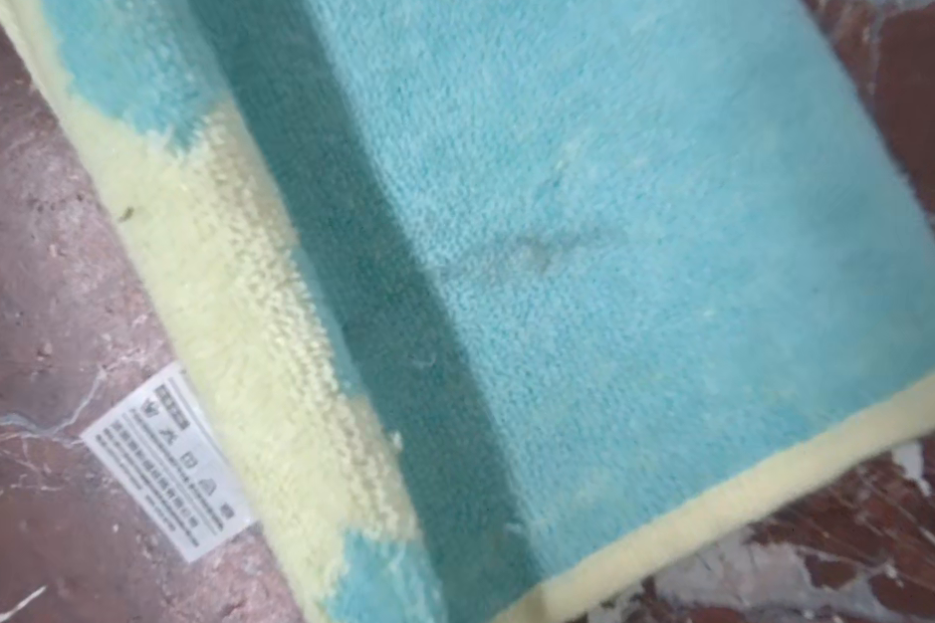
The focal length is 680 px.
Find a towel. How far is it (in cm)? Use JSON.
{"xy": [555, 289], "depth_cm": 11.7}
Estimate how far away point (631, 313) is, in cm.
11.6
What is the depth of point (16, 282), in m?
0.14
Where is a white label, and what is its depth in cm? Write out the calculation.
Location: (149, 438)
Endpoints: (127, 397), (232, 535)
Apparent size = √((232 - 127)² + (535 - 397)²) = 173 px
True size ≈ 3.3 cm
Distance from the camera = focal length × true size / apparent size = 680 × 3.3 / 173 = 13.0 cm
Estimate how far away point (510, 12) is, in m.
0.12
